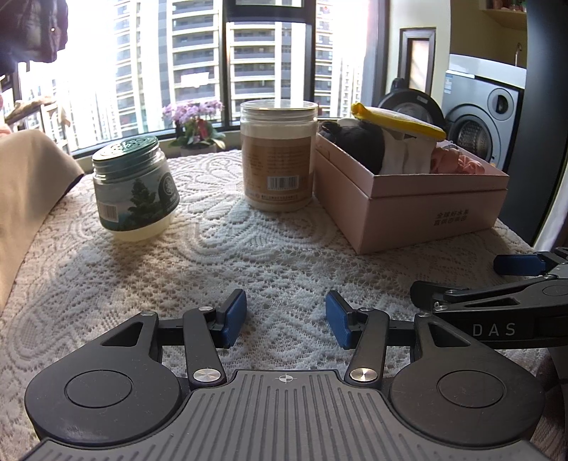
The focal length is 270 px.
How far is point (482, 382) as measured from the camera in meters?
0.047

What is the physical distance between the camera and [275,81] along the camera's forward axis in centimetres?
198.6

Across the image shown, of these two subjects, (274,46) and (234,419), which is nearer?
(234,419)

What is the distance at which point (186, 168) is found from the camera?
36.7 cm

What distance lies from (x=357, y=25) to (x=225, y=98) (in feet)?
4.548

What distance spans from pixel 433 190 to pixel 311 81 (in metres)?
2.178

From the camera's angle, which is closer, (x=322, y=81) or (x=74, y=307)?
(x=74, y=307)

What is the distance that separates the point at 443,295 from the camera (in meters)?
0.133

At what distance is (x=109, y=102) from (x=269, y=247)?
2.419 m

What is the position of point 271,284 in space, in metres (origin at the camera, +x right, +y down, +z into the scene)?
(-0.009, 0.035, 0.186)

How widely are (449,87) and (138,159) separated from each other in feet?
6.172

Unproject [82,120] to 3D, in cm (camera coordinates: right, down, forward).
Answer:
(-180.0, -102.1, 169.1)

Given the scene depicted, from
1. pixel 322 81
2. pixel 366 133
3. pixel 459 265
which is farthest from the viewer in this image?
pixel 322 81

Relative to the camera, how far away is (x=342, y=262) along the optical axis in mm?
205

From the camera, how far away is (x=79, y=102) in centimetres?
158.9

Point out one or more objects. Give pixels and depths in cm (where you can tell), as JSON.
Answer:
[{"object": "green-lidded jar", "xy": [133, 188], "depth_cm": 19.2}, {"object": "tall clear jar", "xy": [278, 154]}]

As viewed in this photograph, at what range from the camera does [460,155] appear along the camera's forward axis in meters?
0.252

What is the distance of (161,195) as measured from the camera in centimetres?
21.2
